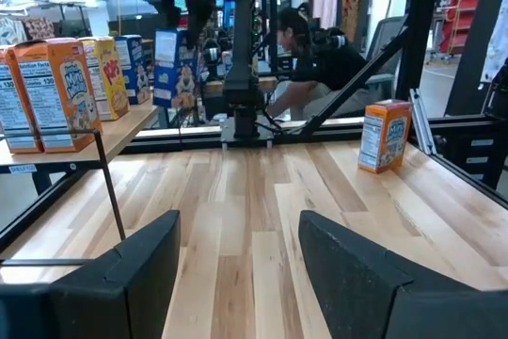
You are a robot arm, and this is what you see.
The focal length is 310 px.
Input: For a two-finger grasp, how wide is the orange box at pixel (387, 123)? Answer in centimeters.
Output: Approximately 7.7 cm.
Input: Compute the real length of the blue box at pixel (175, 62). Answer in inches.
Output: around 4.7 in
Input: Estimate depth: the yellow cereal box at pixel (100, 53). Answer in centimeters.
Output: It's roughly 44.7 cm from the lens.
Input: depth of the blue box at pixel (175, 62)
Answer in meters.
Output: Depth: 0.478 m.
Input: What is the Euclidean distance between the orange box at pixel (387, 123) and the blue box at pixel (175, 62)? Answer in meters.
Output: 0.369 m or so.
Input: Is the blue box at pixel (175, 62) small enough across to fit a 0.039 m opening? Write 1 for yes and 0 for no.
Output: 0
